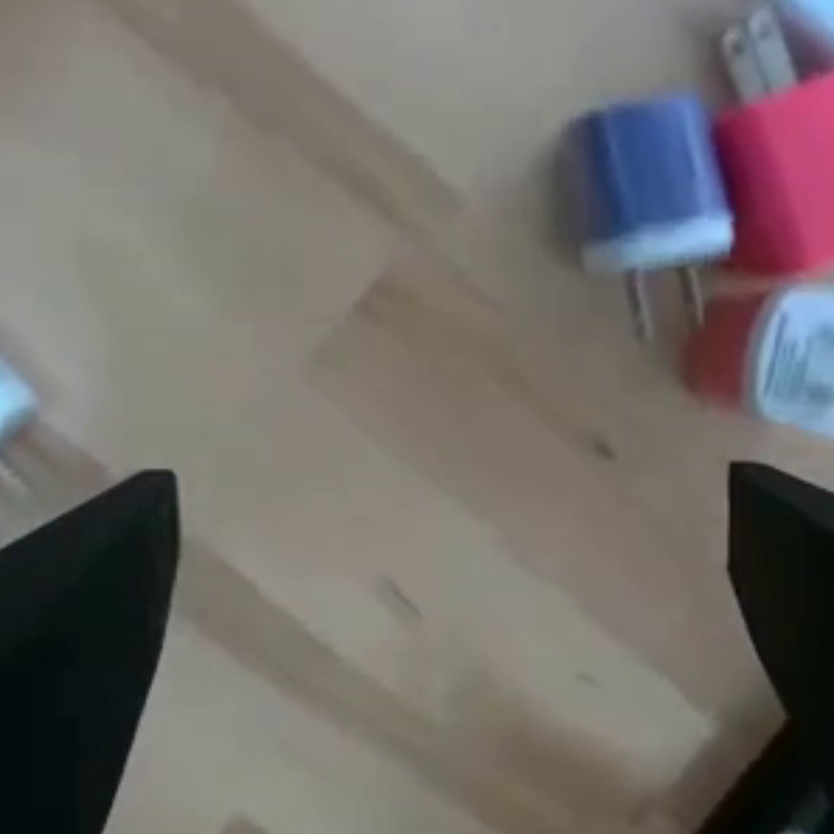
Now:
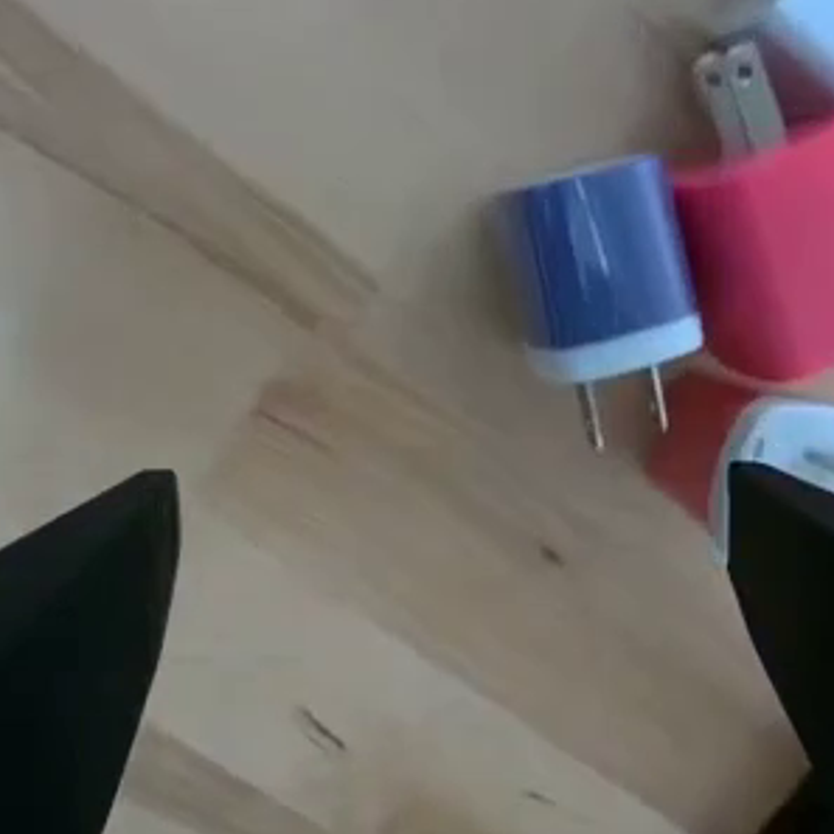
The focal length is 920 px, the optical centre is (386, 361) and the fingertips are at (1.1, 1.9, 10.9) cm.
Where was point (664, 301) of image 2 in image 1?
[701, 201]
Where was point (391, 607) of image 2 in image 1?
[464, 487]
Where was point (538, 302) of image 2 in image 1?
[596, 202]
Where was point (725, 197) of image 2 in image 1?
[749, 125]
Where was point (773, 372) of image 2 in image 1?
[788, 267]
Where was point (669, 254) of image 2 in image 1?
[704, 169]
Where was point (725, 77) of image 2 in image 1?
[748, 41]
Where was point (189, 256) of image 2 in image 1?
[310, 172]
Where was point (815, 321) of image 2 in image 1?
[821, 229]
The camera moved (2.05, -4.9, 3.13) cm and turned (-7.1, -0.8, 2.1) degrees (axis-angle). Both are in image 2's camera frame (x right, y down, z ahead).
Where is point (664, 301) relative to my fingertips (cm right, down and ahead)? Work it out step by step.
In image 1: (701, 201)
Lens distortion: small
Corrected for the turn = (701, 201) rotated by (7.1, 0.8, -2.1) degrees = (717, 67)
Disparity in y = 67 - 301 = -234 px
Pixels from centre = 67 - 361 = -294 px
Depth = (focal length * move down - pixels from centre * move ahead) / disparity = (920 * (-4.9) - (-294) * 3.13) / (-234) = (-4508 - (-920.22)) / (-234) = -3587.78 / (-234) = 15.3 cm
Right of the camera = (x - centre x) * depth / focal length = (664 - 386) * 15.3 / 920 = 4.6 cm
Down from the camera = (y - centre y) * depth / focal length = (301 - 361) * 15.3 / 920 = -1.0 cm
Offset = (right, down, depth) - fingertips = (4.6, -1.0, 15.3) - (1.1, 1.9, 10.9) = (3.5, -2.9, 4.4) cm
If I closed now, would that point be between the fingertips? no
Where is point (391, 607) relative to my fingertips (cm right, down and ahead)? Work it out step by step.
In image 1: (464, 487)
Lens distortion: small
Corrected for the turn = (464, 487) rotated by (7.1, 0.8, -2.1) degrees = (479, 369)
Disparity in y = 369 - 607 = -238 px
Pixels from centre = 369 - 361 = 8 px
Depth = (focal length * move down - pixels from centre * move ahead) / disparity = (920 * (-4.9) - 8 * 3.13) / (-238) = (-4508 - 25.04) / (-238) = -4533.04 / (-238) = 19.0 cm
Right of the camera = (x - centre x) * depth / focal length = (391 - 386) * 19.0 / 920 = 0.1 cm
Down from the camera = (y - centre y) * depth / focal length = (607 - 361) * 19.0 / 920 = 5.1 cm
Offset = (right, down, depth) - fingertips = (0.1, 5.1, 19.0) - (1.1, 1.9, 10.9) = (-1.0, 3.2, 8.1) cm
If I closed now, would that point be between the fingertips? no
